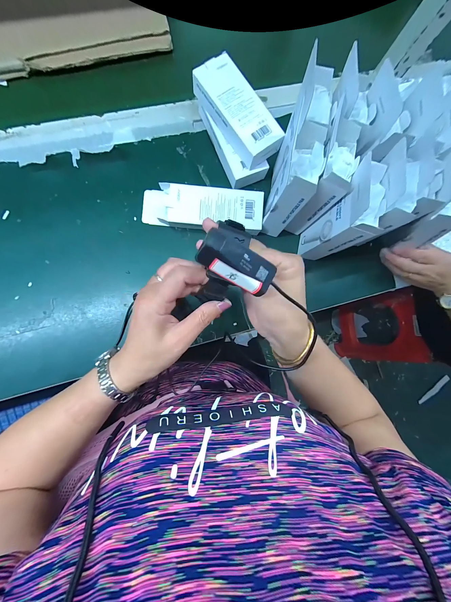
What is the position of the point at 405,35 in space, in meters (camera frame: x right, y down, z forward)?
(0.322, -0.475, 0.411)

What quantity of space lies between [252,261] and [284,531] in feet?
0.612

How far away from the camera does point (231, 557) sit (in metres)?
0.133

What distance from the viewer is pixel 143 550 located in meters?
0.136

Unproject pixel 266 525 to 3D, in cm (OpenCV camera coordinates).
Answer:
(2.6, 14.3, 14.7)

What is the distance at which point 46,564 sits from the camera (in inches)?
5.52

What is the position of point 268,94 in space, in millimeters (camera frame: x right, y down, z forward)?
(85, -411, 456)

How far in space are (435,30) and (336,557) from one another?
0.727 m

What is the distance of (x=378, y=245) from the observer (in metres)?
0.450

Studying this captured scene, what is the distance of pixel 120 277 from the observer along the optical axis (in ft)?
1.338

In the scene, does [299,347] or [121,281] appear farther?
[121,281]

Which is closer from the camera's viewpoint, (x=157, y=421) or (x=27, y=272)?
(x=157, y=421)

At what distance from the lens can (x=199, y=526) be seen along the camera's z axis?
0.144m

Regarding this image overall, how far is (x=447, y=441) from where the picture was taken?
1238 mm

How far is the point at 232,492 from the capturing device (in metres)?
0.162

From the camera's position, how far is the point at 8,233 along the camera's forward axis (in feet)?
1.274

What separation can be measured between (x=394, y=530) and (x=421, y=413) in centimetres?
149.2

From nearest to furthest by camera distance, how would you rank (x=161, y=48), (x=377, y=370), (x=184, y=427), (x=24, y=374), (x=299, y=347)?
(x=184, y=427), (x=299, y=347), (x=24, y=374), (x=161, y=48), (x=377, y=370)

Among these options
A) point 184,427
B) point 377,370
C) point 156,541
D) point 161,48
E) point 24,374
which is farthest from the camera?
point 377,370

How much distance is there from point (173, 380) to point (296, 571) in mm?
282

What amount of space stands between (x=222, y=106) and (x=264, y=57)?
1.499 feet

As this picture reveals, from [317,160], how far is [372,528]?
341 mm
